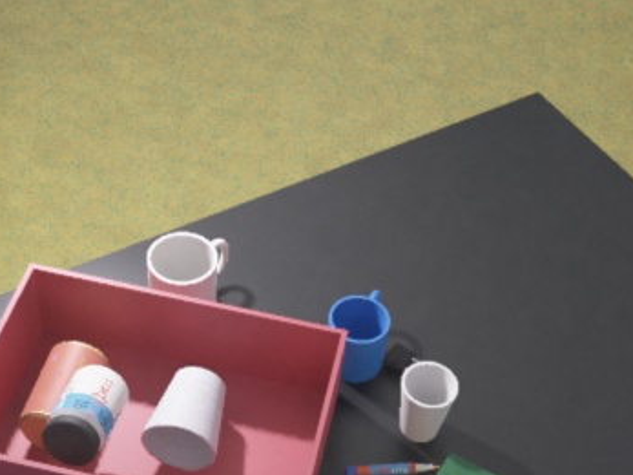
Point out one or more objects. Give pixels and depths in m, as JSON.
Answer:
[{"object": "mug", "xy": [362, 327], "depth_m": 1.427}, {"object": "cup", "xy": [429, 391], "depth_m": 1.344}]

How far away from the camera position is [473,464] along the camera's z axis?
1.28m

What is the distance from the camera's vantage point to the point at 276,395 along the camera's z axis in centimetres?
136.8

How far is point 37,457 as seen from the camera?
128.2 cm

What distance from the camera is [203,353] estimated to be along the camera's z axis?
137.3 cm

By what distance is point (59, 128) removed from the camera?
2571mm

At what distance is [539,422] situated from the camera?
4.507ft

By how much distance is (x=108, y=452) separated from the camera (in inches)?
50.95

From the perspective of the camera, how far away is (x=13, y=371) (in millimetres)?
1326
